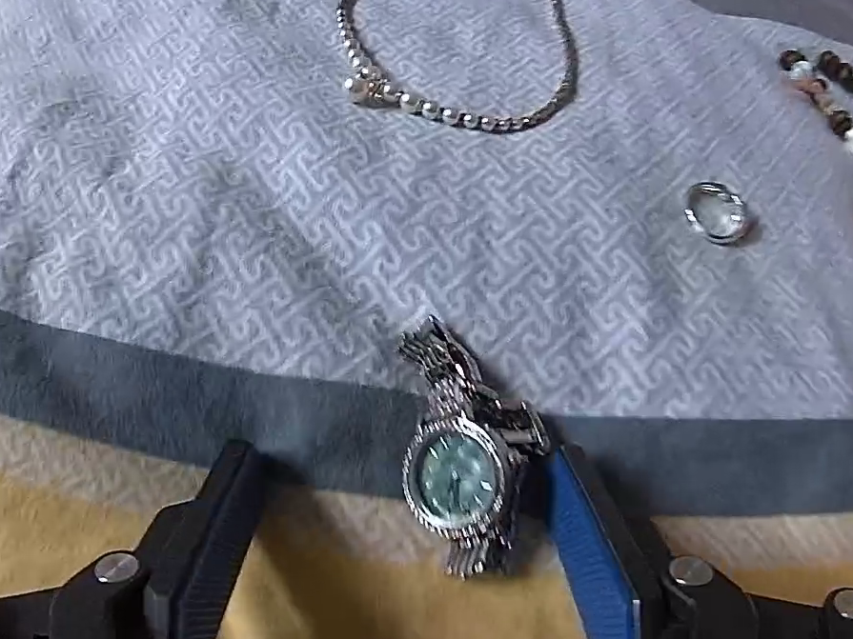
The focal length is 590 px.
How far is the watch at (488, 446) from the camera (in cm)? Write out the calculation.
Physical size ≈ 2.8 cm
Edges: (408, 448), (549, 445)
Size in pixels = √((549 - 408)² + (448 - 445)²) = 141 px
Depth = focal length × physical size / size in pixels = 590 × 2.8 / 141 = 11.7 cm
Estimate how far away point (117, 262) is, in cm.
12.5
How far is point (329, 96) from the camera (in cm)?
15.5
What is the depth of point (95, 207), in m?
0.132
